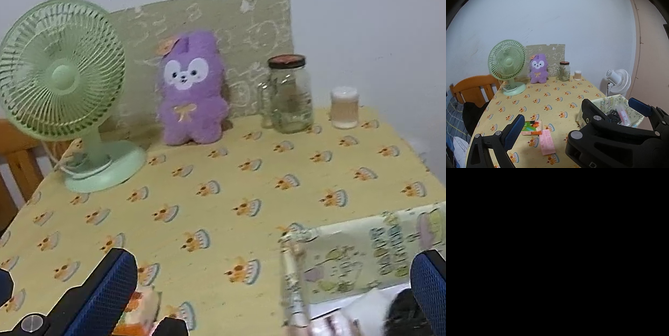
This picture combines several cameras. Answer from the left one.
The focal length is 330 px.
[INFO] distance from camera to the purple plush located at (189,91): 60.4 centimetres.
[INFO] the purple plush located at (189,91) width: 12.8 centimetres.
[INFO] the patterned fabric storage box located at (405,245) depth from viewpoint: 26.3 centimetres.
